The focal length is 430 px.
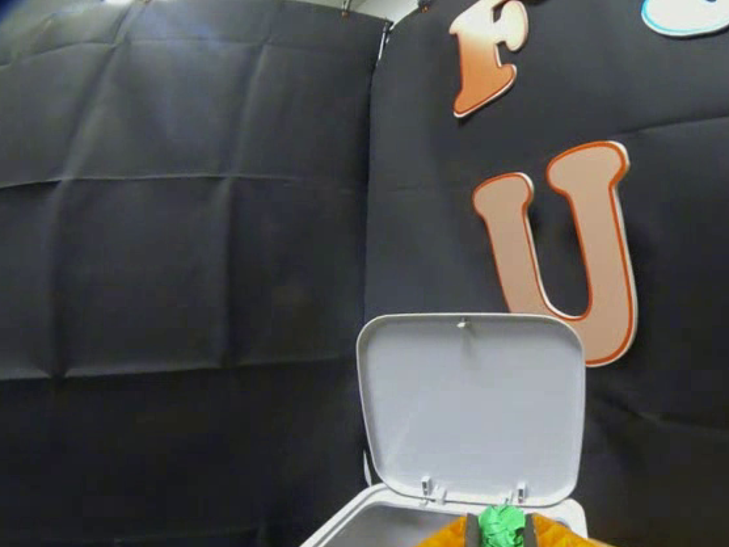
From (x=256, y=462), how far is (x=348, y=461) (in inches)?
8.32

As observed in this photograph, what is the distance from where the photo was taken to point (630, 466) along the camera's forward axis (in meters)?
0.380

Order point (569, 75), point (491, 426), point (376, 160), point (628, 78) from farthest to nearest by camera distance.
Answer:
1. point (376, 160)
2. point (569, 75)
3. point (628, 78)
4. point (491, 426)

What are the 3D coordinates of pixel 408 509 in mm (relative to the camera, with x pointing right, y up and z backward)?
(27, -235, -317)

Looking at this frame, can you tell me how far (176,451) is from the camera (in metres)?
0.712

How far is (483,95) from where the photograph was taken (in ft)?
2.113

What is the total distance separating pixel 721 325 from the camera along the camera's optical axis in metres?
0.288

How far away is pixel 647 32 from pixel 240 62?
2.762 feet

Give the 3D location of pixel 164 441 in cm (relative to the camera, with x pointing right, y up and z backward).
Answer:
(-42.3, -34.3, -70.8)

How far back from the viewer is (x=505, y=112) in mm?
586

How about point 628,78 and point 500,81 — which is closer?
point 628,78

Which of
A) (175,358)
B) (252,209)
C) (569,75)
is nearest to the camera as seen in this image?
(569,75)

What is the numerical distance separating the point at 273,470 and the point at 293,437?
4.05 inches

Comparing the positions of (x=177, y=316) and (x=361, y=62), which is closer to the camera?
(x=177, y=316)

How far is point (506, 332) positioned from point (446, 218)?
0.429 meters

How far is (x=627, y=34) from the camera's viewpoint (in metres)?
0.389

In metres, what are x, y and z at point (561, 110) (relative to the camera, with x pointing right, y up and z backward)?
(0.246, 0.261, -0.486)

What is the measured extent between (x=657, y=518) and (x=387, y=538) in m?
0.348

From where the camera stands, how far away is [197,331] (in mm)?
761

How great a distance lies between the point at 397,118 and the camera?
2.938 feet

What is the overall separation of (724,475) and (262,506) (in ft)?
2.740

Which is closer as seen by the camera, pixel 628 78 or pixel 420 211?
pixel 628 78

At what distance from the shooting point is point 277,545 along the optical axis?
73.8cm
